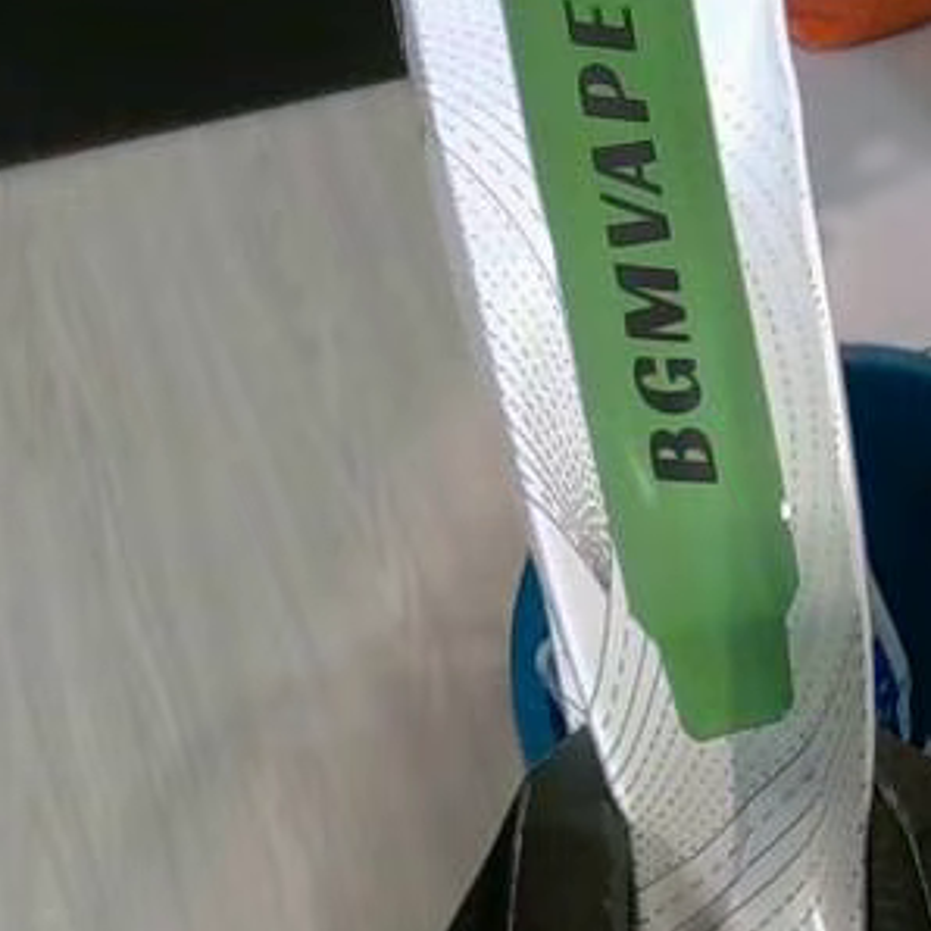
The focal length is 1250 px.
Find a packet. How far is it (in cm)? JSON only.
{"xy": [595, 7], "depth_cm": 9.6}
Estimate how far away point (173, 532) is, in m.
0.79
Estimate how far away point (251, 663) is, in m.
0.76
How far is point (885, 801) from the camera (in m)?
0.09
